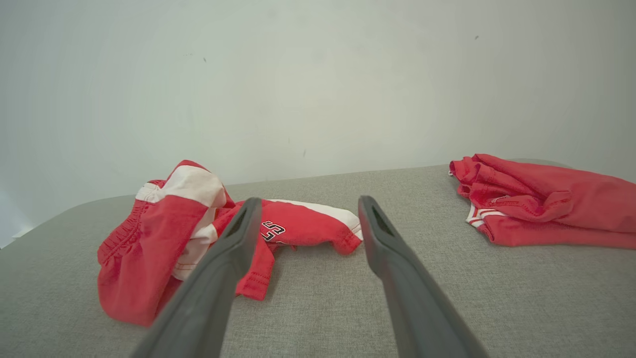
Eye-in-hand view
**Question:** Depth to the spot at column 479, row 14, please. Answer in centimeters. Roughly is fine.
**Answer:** approx. 44 cm

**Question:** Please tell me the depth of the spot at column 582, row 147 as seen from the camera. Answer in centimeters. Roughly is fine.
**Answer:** approx. 51 cm

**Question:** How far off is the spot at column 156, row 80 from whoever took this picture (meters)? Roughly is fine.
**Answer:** approx. 0.57 m

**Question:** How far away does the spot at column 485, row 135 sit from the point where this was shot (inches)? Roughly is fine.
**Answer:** approx. 21 in

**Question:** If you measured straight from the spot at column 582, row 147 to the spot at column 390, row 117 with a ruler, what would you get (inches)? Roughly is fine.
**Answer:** approx. 17 in

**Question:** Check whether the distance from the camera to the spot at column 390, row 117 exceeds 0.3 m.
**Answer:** yes

